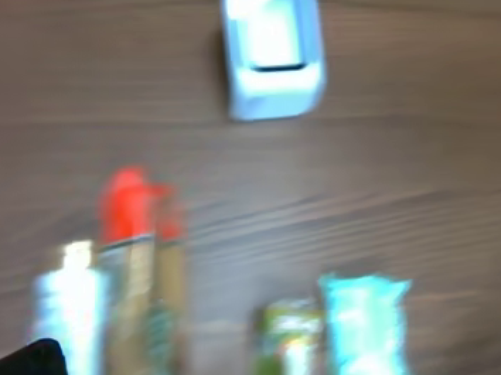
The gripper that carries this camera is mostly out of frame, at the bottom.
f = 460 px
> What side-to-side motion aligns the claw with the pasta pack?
0.131 m to the left
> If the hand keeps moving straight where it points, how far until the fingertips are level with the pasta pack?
0.233 m
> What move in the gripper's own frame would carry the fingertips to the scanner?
0.030 m to the left, 0.026 m up and 0.420 m forward
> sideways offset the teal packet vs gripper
0.067 m to the right
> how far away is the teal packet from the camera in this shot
0.449 m
